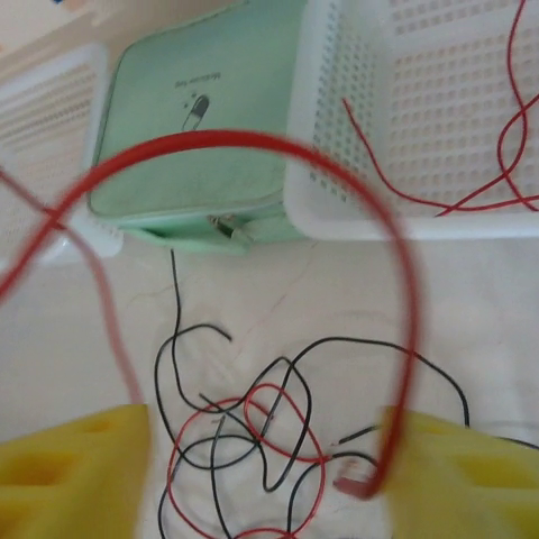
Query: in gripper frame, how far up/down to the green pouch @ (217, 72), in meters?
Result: 0.052 meters up.
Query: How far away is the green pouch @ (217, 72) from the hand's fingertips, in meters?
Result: 0.383 meters.
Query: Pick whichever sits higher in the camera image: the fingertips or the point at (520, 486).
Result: The fingertips.
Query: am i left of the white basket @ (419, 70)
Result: Yes.
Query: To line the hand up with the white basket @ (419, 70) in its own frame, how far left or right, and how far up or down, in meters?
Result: 0.142 meters to the right and 0.055 meters up.
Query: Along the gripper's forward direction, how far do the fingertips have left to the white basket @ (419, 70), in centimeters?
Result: 37.2 centimeters.
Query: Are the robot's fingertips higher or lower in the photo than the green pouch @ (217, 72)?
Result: Lower.
